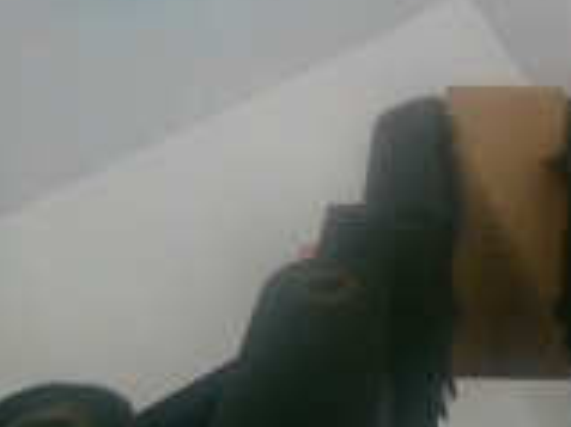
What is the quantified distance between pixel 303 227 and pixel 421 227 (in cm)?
10.9

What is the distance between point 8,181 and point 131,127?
3.0cm

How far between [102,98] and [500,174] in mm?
134

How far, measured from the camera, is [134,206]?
194 millimetres

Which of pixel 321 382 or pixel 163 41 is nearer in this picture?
pixel 321 382

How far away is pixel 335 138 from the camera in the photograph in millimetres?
192

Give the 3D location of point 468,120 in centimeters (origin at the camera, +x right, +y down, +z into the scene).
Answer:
(2.3, -1.1, 9.4)

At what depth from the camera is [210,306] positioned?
0.183 meters

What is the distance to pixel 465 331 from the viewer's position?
0.095m

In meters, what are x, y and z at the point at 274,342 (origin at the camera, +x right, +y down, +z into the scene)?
(-0.001, 0.011, 0.067)

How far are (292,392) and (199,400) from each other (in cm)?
1.4

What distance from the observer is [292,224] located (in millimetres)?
186

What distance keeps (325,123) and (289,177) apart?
0.64 inches

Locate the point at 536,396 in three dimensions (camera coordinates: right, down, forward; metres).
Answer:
(0.054, 0.040, 0.165)

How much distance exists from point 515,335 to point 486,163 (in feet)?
0.070

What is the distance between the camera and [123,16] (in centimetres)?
21.2

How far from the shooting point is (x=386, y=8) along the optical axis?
202 millimetres

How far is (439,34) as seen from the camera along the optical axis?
197 mm

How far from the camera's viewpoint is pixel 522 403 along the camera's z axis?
16.5cm

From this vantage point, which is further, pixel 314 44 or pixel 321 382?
pixel 314 44
